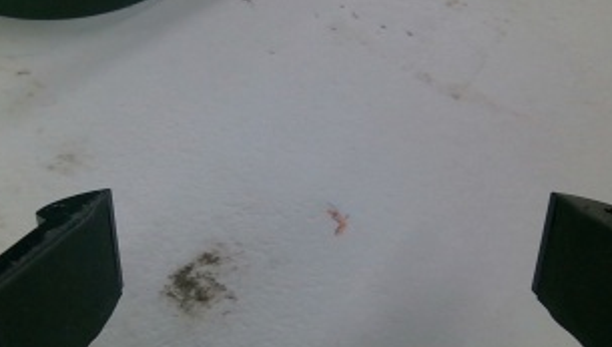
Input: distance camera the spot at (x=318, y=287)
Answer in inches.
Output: It's 6.0 inches away.
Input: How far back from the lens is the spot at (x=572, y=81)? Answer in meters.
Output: It's 0.229 meters away.
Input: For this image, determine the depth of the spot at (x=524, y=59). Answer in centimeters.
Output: Somewhere near 23.4 centimeters.
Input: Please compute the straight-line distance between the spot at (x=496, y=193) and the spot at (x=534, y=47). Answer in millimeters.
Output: I'd say 105 millimeters.
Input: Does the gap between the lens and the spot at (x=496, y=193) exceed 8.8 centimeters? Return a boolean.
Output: True
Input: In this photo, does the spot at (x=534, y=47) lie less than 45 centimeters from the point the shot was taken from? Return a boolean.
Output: True
